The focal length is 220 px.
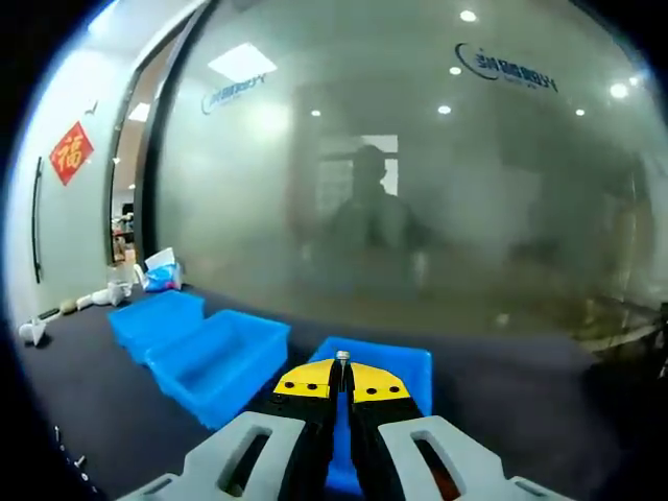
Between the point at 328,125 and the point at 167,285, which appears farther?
the point at 167,285

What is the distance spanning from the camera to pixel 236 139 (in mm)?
402

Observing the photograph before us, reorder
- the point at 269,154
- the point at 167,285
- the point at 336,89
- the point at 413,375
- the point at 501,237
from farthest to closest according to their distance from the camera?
1. the point at 167,285
2. the point at 269,154
3. the point at 336,89
4. the point at 501,237
5. the point at 413,375

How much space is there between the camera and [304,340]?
12.74 inches

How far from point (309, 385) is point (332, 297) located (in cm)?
31.7

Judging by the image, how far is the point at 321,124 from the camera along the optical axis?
344 millimetres

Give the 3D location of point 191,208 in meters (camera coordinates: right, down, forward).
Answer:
(-0.415, -0.133, 0.483)

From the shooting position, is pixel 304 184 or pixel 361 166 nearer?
pixel 361 166

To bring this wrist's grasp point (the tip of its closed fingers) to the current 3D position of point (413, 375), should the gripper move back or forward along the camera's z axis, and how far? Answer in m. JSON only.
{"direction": "forward", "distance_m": 0.071}

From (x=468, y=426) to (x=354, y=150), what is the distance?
0.411m

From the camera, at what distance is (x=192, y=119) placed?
0.440 m

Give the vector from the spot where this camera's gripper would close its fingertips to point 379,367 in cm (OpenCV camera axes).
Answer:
(2.6, 6.6, 9.3)

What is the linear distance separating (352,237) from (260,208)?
0.197 meters

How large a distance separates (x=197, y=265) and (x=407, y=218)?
0.538 metres

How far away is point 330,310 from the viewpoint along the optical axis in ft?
1.332

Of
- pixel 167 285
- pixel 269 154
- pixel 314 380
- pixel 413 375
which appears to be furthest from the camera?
pixel 167 285

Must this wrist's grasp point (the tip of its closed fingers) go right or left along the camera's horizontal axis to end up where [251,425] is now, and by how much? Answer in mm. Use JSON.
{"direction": "left", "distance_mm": 42}

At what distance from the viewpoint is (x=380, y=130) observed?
31.9cm

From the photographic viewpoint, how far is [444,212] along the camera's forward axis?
1.039 feet

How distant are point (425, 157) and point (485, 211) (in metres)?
0.130

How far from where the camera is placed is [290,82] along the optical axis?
1.122 feet

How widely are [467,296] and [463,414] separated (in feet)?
0.684

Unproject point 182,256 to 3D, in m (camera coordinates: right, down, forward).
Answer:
(-0.487, -0.003, 0.531)

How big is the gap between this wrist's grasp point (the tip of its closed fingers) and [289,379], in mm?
55

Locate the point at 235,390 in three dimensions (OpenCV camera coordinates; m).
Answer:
(-0.102, 0.124, 0.159)

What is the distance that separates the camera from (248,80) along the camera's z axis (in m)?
0.367

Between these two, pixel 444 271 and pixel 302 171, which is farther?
pixel 302 171
